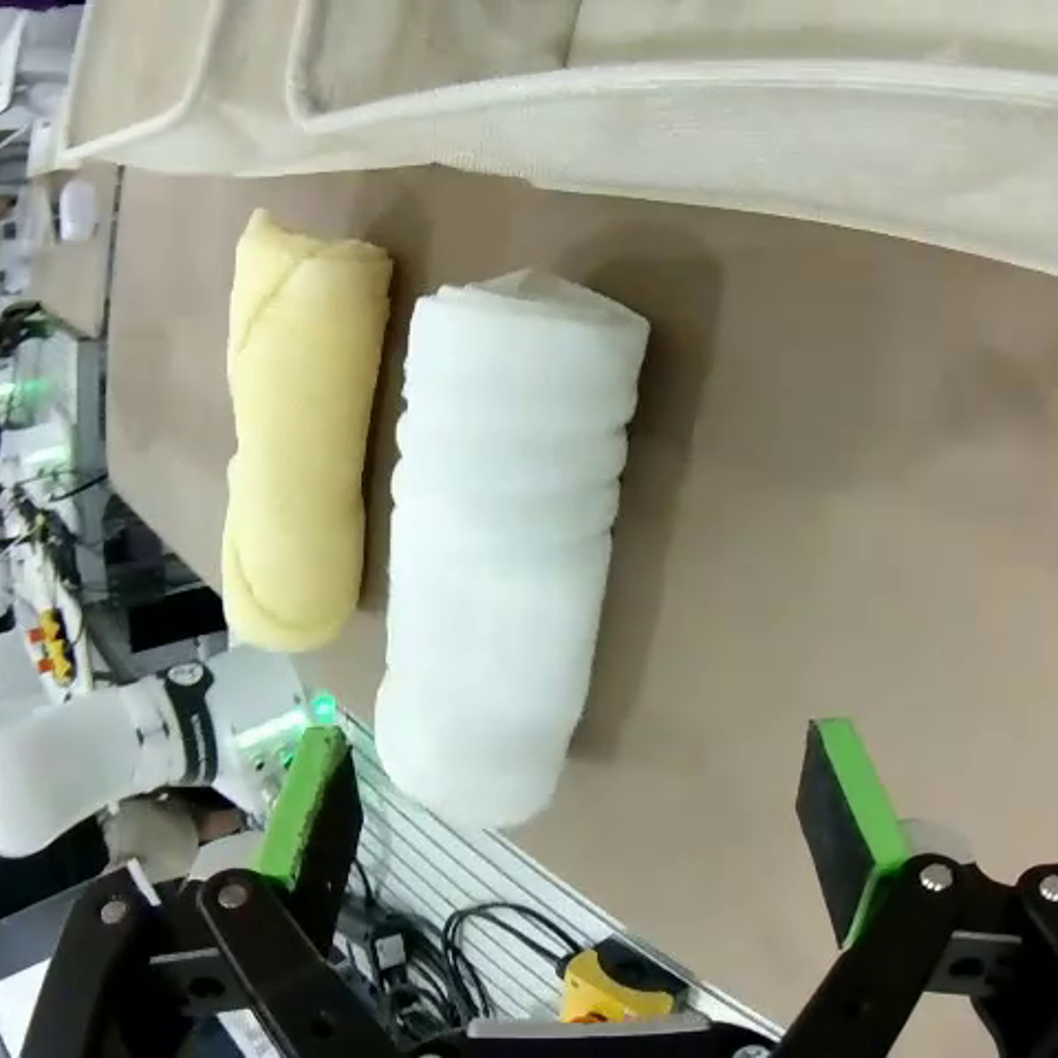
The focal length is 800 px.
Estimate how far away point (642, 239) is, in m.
0.29
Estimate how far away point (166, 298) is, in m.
0.61
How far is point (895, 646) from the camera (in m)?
0.25
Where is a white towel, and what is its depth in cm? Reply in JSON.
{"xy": [499, 554], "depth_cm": 26.9}
